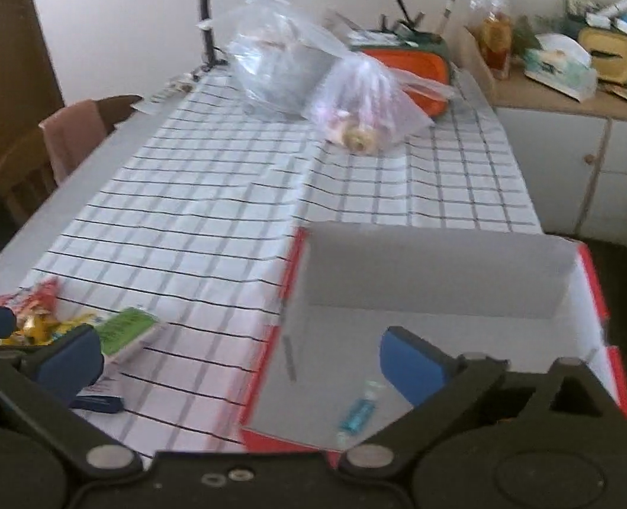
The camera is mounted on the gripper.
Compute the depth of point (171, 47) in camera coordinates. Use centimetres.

about 111.1 cm

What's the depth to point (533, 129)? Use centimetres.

about 82.3 cm

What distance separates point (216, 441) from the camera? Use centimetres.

about 35.9 cm

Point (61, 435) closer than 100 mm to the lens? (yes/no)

yes

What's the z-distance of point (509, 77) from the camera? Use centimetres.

about 88.1 cm

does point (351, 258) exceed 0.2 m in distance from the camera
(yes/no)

yes

